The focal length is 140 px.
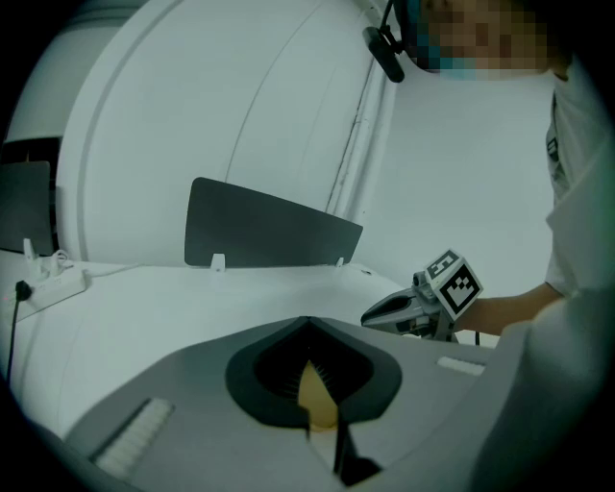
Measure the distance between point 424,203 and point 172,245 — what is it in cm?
120.7

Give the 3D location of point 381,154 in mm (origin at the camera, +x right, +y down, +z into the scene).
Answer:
(452, -562, 752)

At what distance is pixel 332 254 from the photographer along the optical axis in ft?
2.311

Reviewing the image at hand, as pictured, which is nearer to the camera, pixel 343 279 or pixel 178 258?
pixel 178 258

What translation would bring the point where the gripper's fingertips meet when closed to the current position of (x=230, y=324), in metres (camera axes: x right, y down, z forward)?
(-0.156, 0.098, 0.128)

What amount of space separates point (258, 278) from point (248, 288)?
70 millimetres

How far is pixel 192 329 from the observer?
19.2 centimetres

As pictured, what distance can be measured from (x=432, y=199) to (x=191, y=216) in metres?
1.117

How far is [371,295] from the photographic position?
1.828ft

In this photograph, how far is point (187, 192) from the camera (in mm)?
343

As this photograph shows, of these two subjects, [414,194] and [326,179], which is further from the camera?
[414,194]

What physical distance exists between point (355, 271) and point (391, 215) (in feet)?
1.425

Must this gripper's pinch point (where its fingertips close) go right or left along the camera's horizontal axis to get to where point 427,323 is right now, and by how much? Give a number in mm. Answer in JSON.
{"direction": "right", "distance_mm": 170}

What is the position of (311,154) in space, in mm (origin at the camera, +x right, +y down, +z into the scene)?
(19, -399, 573)

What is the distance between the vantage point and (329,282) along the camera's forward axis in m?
0.559

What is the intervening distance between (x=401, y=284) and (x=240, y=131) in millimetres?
1098

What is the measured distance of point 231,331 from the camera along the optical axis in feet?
0.740

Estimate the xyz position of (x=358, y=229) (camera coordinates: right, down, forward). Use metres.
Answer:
(0.283, -0.089, 0.771)

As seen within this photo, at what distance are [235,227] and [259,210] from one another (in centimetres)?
8.2

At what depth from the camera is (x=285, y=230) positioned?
48.4 centimetres

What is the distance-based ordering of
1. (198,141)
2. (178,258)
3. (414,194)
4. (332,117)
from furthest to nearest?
(414,194)
(332,117)
(178,258)
(198,141)

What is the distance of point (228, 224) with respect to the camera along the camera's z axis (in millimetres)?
357

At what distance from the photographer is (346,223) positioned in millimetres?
676

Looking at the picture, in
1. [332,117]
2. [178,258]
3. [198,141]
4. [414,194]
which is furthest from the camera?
[414,194]

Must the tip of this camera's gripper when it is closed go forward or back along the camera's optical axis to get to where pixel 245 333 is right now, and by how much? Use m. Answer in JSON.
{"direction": "back", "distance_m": 0.041}

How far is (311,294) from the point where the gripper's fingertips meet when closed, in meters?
0.347
